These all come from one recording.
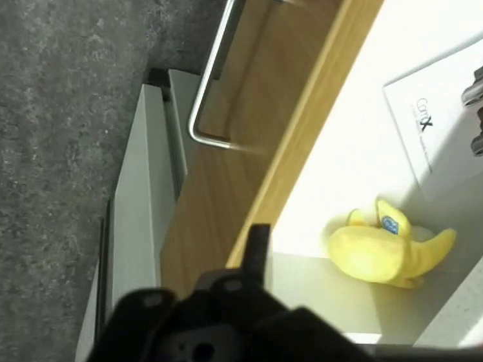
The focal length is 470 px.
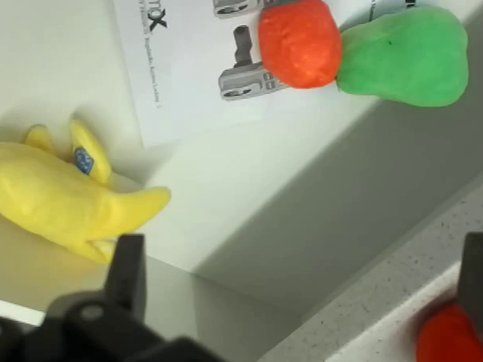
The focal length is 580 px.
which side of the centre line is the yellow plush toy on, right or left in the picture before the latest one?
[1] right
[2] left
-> 1
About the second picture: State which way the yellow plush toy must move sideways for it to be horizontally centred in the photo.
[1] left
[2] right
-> 2
